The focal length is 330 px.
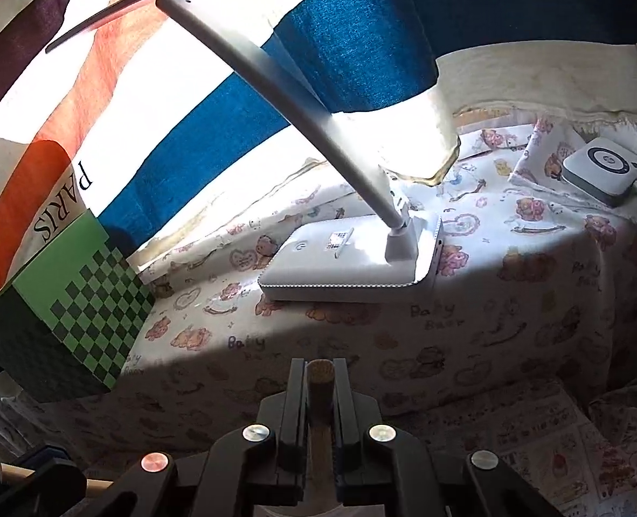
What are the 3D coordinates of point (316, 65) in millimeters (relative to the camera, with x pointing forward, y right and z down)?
(152, -1, -101)

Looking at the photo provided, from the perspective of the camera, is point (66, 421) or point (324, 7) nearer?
point (324, 7)

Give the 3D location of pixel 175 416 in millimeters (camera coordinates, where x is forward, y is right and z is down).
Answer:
(286, -146, 158)

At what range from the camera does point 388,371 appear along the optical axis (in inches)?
9.62

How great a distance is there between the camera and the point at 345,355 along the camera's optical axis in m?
0.236

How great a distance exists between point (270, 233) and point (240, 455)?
0.258m

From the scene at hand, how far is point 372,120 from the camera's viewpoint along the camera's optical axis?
6.03 inches

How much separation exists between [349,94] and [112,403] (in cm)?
35.8

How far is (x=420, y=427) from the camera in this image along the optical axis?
26.1 cm

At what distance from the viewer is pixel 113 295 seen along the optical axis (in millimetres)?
285

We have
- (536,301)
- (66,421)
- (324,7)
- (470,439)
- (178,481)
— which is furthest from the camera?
(66,421)

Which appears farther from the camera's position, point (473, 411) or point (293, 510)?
point (473, 411)

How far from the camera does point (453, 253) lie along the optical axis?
214mm

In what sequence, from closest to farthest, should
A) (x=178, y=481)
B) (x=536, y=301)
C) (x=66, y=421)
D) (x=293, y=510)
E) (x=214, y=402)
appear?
(x=178, y=481)
(x=293, y=510)
(x=536, y=301)
(x=214, y=402)
(x=66, y=421)

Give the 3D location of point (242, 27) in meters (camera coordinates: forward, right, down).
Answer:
(0.163, -0.046, -0.143)

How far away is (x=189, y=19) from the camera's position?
152 mm

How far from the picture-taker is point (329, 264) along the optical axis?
0.224m

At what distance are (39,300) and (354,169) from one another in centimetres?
25.9

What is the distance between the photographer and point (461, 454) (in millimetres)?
224

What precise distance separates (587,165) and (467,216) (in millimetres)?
121

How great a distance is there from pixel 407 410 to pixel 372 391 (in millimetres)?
49

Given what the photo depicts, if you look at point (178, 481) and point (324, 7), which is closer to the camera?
point (178, 481)

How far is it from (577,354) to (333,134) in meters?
0.287
